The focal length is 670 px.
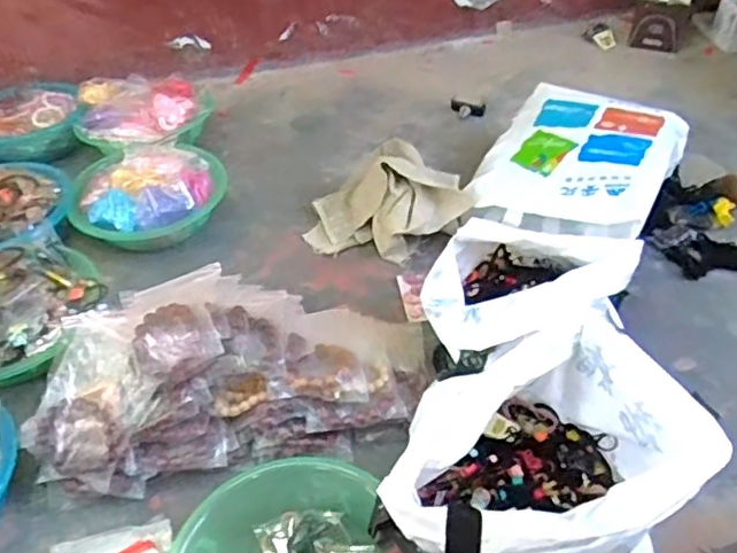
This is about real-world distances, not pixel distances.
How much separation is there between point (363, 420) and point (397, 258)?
1.081ft

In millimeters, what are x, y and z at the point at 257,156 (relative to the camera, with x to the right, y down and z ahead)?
(-203, -219, 1222)

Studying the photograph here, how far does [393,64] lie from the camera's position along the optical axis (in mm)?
1524

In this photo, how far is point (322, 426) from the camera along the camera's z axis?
0.757 meters

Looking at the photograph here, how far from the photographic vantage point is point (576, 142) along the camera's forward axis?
1015 millimetres

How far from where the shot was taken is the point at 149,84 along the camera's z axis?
1.245 meters

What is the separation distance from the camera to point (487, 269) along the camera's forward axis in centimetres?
89.4

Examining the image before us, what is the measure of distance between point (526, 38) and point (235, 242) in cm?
98.4

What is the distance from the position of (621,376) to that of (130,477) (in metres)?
0.520

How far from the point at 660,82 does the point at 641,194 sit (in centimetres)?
61.5

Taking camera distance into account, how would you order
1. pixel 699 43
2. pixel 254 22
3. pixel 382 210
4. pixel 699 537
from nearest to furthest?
1. pixel 699 537
2. pixel 382 210
3. pixel 254 22
4. pixel 699 43

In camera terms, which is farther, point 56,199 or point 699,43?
point 699,43

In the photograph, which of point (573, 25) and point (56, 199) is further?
point (573, 25)

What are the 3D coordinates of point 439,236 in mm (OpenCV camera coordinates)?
(109, -61, 1028)

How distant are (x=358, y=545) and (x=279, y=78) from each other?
109.1cm

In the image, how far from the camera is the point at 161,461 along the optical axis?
737 millimetres

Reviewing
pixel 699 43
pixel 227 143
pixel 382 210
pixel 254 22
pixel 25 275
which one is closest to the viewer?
pixel 25 275

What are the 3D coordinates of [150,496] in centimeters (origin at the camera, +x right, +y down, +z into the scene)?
(-23.9, 24.1, 73.8)

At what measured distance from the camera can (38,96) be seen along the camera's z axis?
4.144 feet

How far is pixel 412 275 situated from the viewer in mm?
1007

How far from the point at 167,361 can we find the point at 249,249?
35.4 centimetres

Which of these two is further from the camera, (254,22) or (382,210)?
(254,22)

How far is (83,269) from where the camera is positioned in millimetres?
913
